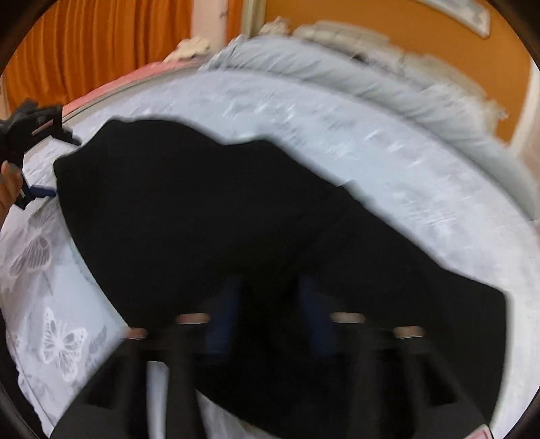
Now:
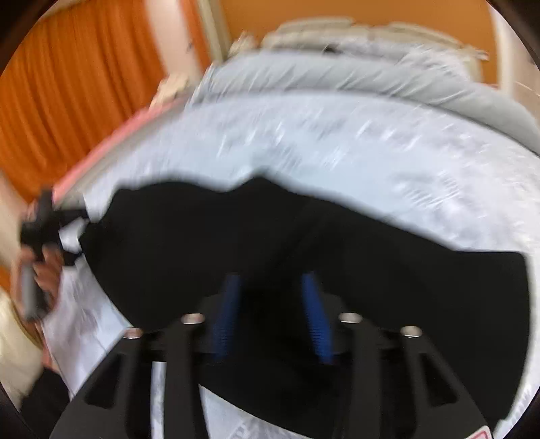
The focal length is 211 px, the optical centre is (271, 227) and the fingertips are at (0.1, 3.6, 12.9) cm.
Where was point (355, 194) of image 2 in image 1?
[358, 186]
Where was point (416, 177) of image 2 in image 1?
[416, 191]
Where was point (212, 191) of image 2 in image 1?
[212, 141]
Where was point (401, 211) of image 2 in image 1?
[399, 215]
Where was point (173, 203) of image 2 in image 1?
[165, 145]
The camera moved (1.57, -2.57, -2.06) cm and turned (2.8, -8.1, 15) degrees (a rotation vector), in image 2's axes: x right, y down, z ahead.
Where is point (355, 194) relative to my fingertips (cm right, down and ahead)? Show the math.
Match in image 1: (358, 186)
Lens distortion: too large to triangulate
Estimated depth ≈ 23.9 cm
Right of the camera ≈ 10.3 cm
Down from the camera ≈ -4.0 cm
From the fingertips = (right, down, depth) - fingertips = (10.3, -4.0, 23.9) - (0.1, 3.6, 12.9) = (10.2, -7.6, 11.0) cm
Would closing now pinch that exact spot? no
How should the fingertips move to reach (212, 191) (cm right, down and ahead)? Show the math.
Match in image 1: (212, 141)
Lens distortion: too large to triangulate
Estimated depth ≈ 28.1 cm
Right of the camera ≈ -8.2 cm
Down from the camera ≈ -5.0 cm
From the fingertips = (right, down, depth) - fingertips = (-8.2, -5.0, 28.1) - (0.1, 3.6, 12.9) = (-8.3, -8.6, 15.2) cm
Would closing now pinch that exact spot? no
